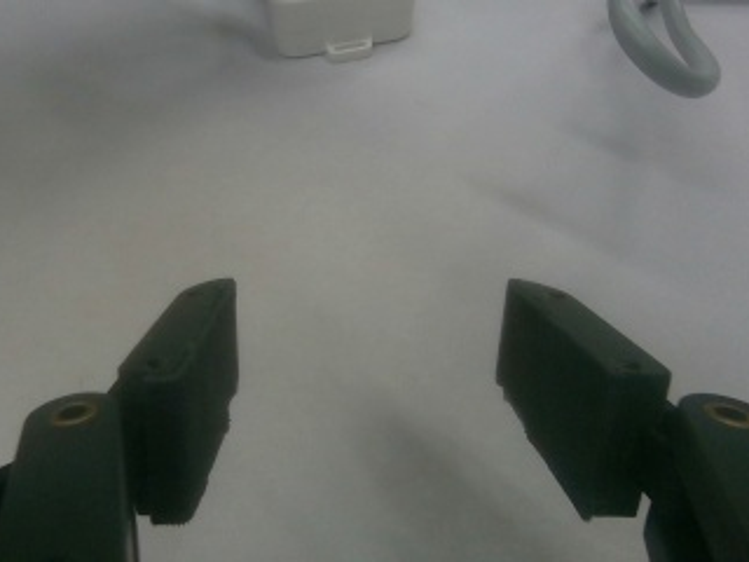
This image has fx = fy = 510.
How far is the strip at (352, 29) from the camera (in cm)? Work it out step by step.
True span: about 6.8 cm
Edges: (270, 29), (410, 29)
Apparent span = 410 - 270 = 140 px
Distance = focal length * true span / apparent span = 510 * 6.8 / 140 = 24.8 cm
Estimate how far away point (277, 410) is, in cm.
14.5
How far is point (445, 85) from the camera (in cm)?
22.7
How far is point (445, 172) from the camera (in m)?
0.20
